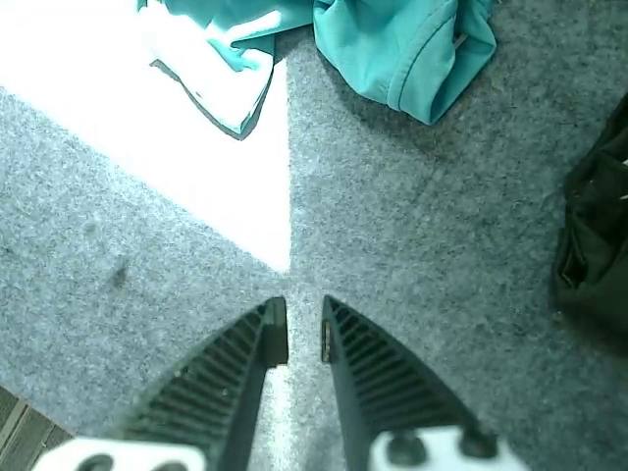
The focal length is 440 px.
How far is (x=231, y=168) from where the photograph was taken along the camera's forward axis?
0.912 feet

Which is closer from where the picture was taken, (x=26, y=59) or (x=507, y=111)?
(x=507, y=111)

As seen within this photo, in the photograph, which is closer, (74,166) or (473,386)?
(473,386)

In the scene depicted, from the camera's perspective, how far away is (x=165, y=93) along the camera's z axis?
0.934 feet

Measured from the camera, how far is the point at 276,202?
0.899ft

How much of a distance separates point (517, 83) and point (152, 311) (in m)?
0.260

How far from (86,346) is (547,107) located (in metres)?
0.316

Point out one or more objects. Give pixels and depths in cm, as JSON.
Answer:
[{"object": "teal shirt", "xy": [402, 40], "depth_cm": 22.4}]

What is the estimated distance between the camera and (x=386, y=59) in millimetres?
237

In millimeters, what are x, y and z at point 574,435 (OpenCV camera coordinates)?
(148, 112, 249)

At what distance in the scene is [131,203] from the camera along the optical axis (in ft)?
0.934

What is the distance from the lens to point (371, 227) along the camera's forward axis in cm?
26.6

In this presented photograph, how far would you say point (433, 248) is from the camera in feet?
0.858

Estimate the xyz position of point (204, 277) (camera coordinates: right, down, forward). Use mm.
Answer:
(-68, 26, 278)

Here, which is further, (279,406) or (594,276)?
(279,406)

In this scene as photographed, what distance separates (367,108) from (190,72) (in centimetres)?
10.9

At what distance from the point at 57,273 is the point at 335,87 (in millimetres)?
214

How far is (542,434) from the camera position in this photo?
25.2 cm
